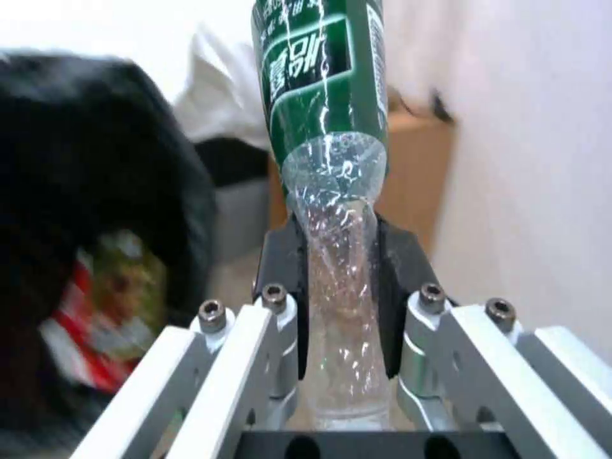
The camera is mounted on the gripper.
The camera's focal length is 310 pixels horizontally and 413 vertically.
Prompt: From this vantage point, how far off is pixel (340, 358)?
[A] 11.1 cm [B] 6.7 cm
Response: [A]

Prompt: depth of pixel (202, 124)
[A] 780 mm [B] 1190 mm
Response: [A]

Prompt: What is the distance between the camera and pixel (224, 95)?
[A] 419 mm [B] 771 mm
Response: [B]

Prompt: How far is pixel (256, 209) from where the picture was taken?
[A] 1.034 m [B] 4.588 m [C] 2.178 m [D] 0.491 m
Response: [A]

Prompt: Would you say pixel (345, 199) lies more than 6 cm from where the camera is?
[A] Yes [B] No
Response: [A]

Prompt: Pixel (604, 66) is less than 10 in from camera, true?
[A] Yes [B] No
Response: [B]

